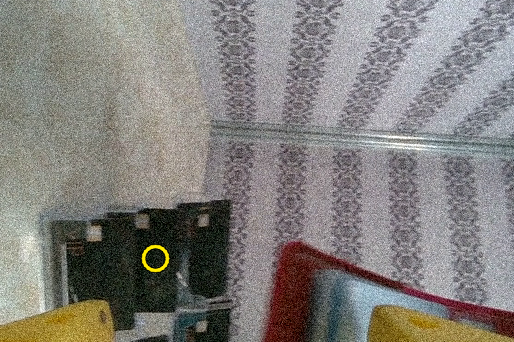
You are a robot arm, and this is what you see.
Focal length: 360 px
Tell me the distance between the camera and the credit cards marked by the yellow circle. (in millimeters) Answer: about 277 mm
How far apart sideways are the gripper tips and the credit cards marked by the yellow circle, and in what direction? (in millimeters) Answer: left by 65 mm
